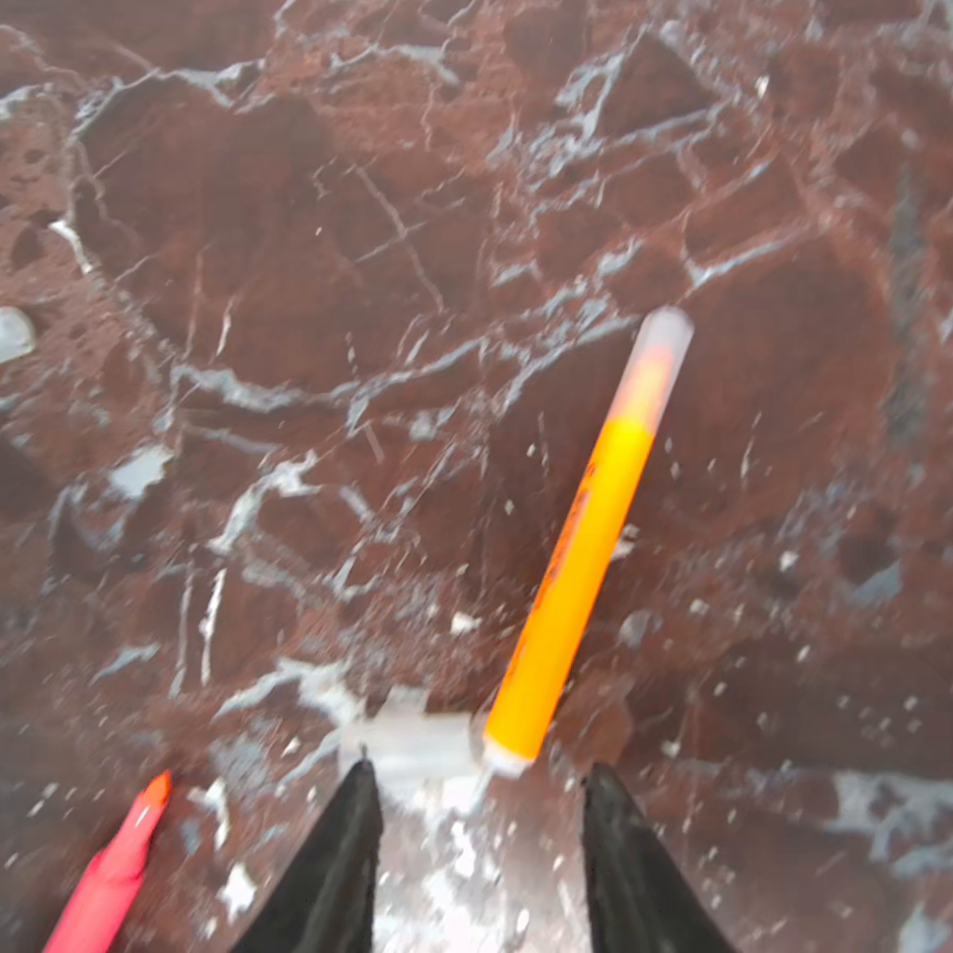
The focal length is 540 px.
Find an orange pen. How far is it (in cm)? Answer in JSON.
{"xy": [596, 518], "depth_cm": 15.4}
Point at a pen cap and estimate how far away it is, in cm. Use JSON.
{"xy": [665, 332], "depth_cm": 16.6}
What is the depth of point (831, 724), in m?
0.151
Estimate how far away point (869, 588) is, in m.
0.157
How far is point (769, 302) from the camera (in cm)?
17.7
